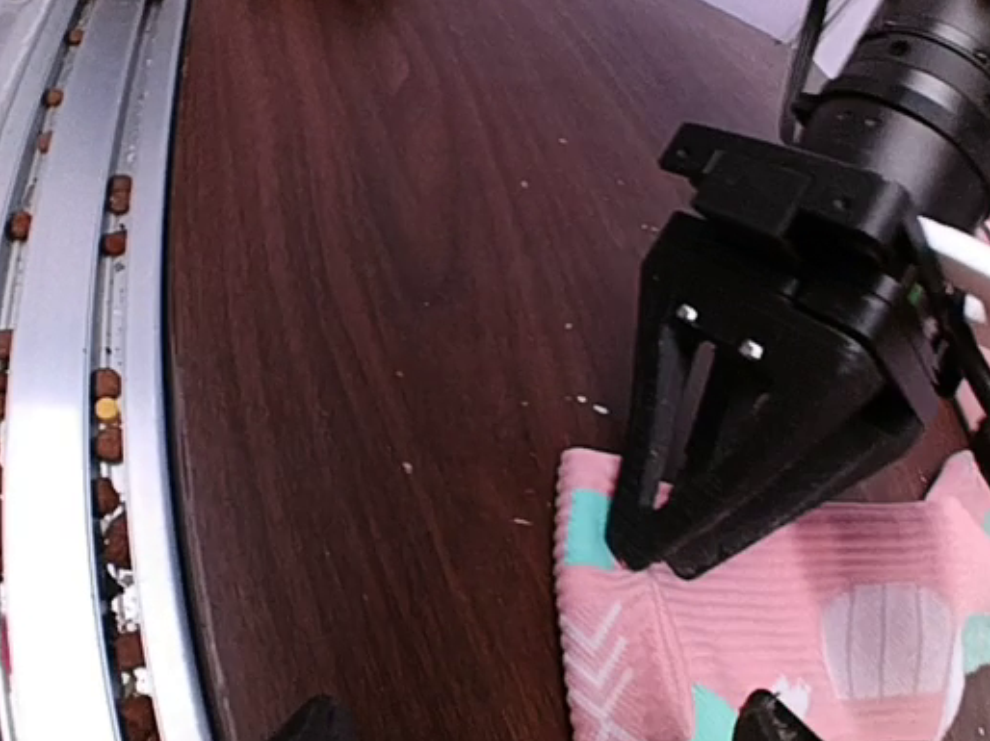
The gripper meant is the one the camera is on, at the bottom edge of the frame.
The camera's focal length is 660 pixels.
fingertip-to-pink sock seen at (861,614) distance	14.8 centimetres
